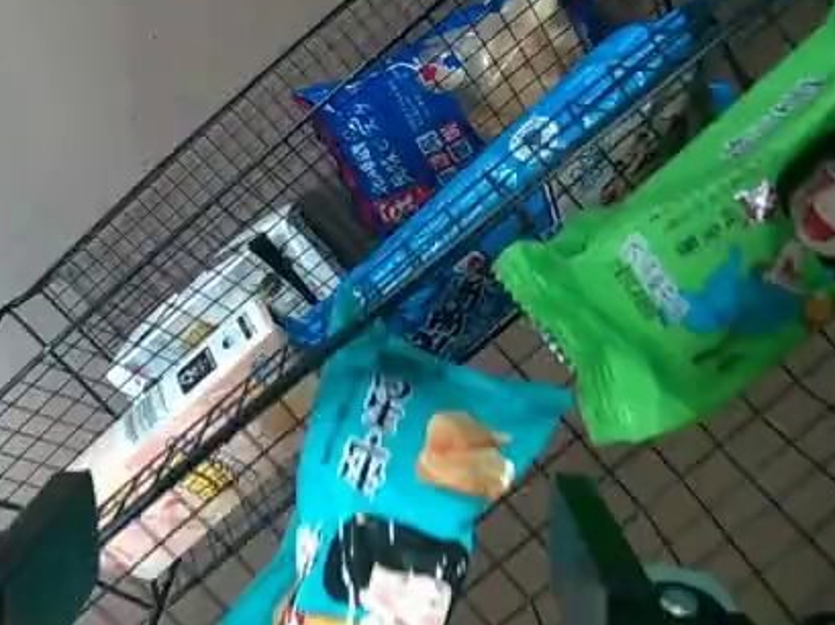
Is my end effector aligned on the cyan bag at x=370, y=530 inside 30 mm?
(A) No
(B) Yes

(B) Yes

